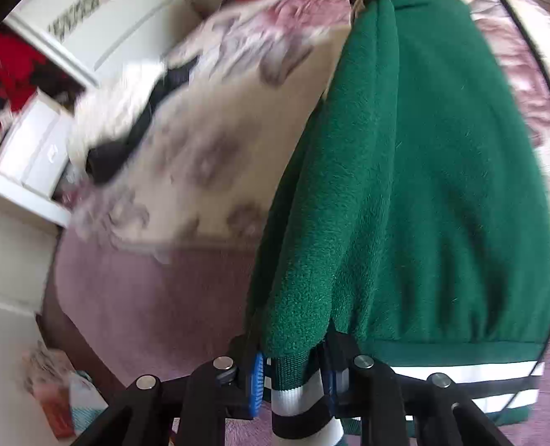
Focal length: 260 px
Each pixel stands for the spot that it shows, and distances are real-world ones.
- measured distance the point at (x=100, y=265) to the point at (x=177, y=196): 24cm
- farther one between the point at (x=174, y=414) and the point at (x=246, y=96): the point at (x=246, y=96)
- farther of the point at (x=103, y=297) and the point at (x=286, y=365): the point at (x=103, y=297)
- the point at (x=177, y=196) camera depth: 43cm
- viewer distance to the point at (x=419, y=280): 14cm
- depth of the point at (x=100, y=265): 44cm
